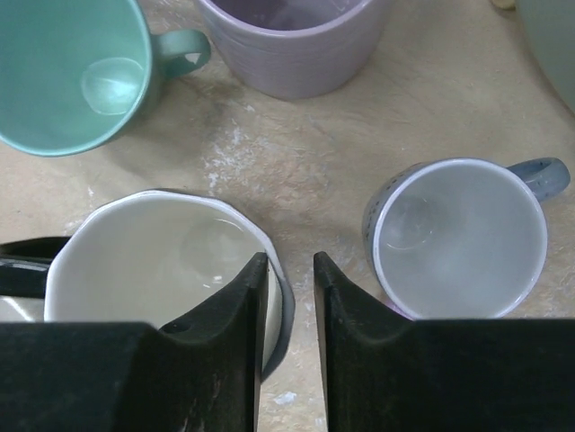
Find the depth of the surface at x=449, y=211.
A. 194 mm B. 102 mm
A.

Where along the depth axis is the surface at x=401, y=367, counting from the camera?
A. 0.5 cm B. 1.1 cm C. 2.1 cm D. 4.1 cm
D.

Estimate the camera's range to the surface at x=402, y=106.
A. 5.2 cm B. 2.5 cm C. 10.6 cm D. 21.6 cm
D.

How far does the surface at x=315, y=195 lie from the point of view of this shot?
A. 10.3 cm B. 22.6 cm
B.

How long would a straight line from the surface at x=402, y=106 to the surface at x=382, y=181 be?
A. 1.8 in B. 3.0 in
A.

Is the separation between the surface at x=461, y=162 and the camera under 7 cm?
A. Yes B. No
B.

